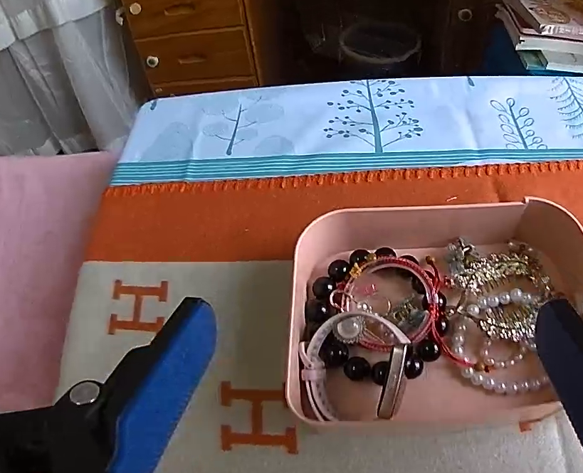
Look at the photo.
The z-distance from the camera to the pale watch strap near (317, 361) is 9.5 inches.
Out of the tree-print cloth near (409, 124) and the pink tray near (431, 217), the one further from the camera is the tree-print cloth.
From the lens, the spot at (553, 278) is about 9.6 inches away.
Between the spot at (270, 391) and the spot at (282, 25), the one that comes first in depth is the spot at (270, 391).
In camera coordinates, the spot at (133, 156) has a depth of 15.3 inches.
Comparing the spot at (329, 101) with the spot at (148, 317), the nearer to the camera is the spot at (148, 317).
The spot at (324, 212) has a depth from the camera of 12.6 inches.
